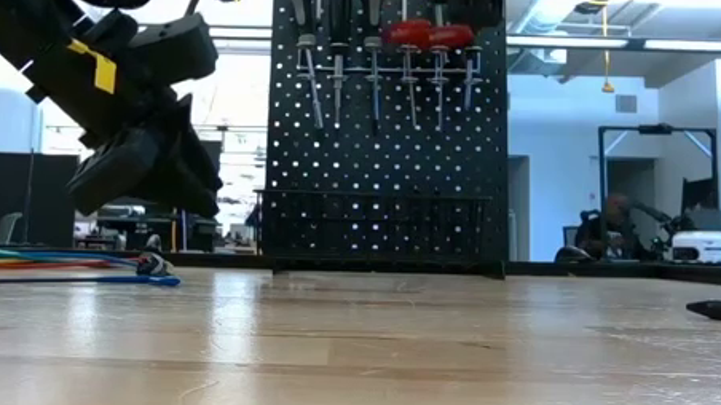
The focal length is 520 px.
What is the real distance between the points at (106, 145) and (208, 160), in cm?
12.9
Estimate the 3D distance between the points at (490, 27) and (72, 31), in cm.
37.7
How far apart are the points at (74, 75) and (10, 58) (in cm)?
3.8
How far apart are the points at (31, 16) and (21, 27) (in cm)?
0.9
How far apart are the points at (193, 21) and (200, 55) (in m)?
0.025
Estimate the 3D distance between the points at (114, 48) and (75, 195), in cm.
10.3
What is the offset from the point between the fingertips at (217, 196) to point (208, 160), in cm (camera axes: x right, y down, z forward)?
-0.9, -3.0, 0.3
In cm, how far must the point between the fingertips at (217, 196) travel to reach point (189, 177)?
5.2
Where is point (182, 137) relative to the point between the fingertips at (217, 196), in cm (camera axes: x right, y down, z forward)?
-2.6, -4.7, -0.6
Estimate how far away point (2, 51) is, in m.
0.320
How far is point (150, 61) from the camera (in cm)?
33.2
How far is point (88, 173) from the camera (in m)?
0.295
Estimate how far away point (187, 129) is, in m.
0.411
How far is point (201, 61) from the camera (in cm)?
33.8
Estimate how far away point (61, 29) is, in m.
0.318
